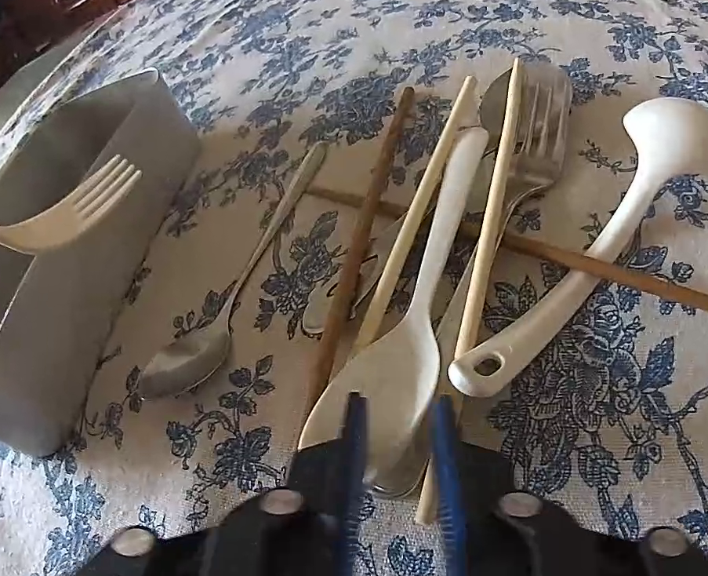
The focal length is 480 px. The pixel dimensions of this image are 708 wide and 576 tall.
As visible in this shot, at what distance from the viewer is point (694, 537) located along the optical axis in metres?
0.093

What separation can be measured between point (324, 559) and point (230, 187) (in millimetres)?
199

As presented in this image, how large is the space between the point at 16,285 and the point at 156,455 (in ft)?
0.598

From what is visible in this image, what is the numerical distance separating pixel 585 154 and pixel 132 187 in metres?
0.207

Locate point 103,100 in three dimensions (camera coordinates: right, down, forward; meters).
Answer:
(-0.163, -0.119, 0.264)

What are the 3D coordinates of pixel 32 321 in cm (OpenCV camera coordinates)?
(-12.8, 1.3, 16.1)

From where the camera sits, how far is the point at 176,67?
0.363 meters

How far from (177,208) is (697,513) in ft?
0.846

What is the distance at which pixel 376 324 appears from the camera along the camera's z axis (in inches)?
6.46

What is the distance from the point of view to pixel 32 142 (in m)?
0.262

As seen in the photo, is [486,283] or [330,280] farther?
[330,280]

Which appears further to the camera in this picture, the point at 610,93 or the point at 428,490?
the point at 610,93

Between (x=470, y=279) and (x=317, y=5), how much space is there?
32.7 centimetres

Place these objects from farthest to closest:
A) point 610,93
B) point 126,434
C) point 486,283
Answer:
point 610,93
point 126,434
point 486,283

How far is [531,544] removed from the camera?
0.215ft

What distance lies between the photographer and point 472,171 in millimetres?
175

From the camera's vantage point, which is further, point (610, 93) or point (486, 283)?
point (610, 93)

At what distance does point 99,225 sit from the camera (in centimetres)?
19.6

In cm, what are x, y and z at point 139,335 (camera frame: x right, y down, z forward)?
(-9.5, 2.0, 19.7)

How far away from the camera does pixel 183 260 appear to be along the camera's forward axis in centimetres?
21.5

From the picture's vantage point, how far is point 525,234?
167mm

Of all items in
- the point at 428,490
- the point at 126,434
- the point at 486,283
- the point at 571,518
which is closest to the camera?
the point at 571,518

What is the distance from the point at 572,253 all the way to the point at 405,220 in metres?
0.064
